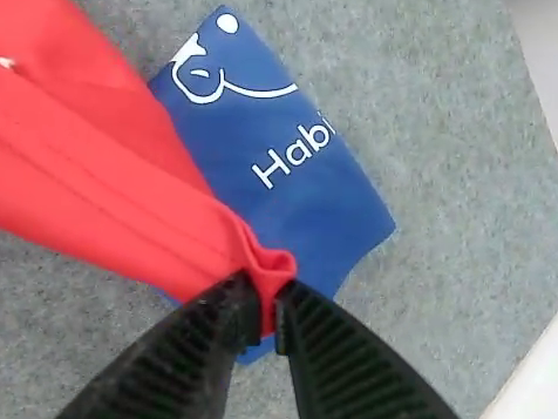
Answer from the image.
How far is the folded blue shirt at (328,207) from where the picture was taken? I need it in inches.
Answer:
Roughly 12.8 in.
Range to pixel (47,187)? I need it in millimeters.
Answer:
Roughly 166 mm.
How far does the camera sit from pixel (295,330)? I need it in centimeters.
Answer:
Roughly 11.6 cm.
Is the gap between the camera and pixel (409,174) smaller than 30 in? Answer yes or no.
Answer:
Yes.
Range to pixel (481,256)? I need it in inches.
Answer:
Roughly 17.4 in.
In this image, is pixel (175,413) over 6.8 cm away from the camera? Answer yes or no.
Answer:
Yes.
